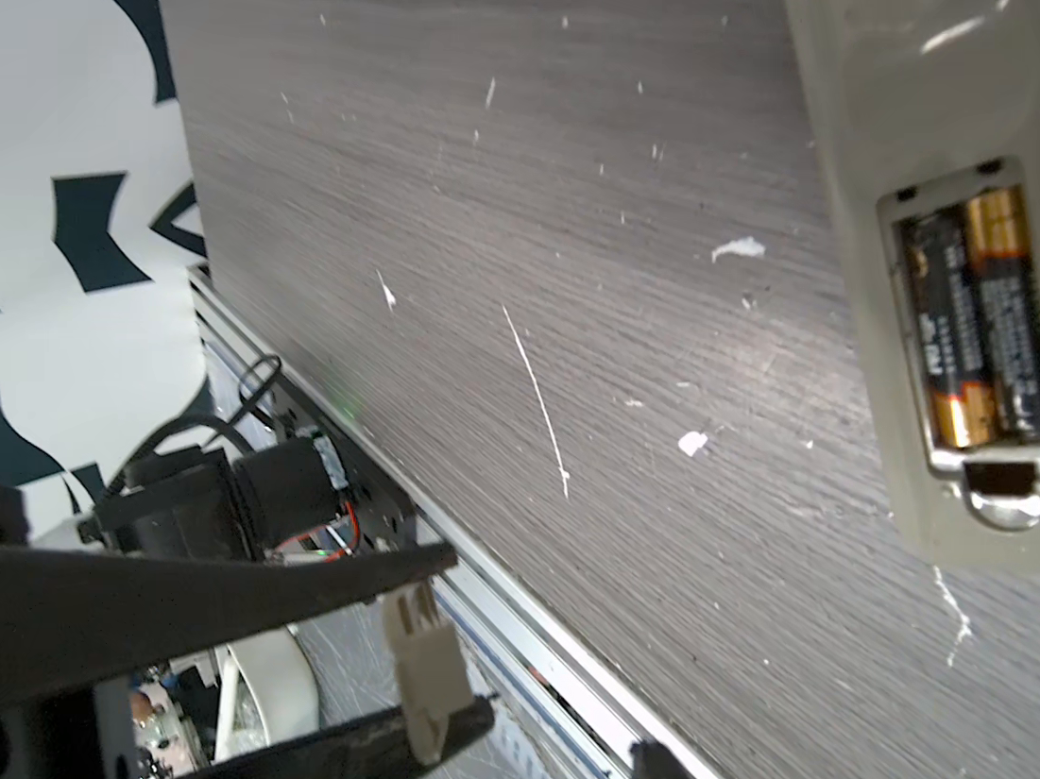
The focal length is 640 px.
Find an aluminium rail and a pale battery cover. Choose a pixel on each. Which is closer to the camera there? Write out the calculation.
Aluminium rail: at (614, 719), depth ~ 28.6 cm
Pale battery cover: at (425, 681), depth ~ 9.5 cm
Depths: 9.5 < 28.6
Answer: pale battery cover
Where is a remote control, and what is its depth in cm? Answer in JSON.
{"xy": [958, 32], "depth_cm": 11.0}
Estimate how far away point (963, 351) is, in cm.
12.5
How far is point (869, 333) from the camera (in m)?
0.139
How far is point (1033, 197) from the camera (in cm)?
10.9
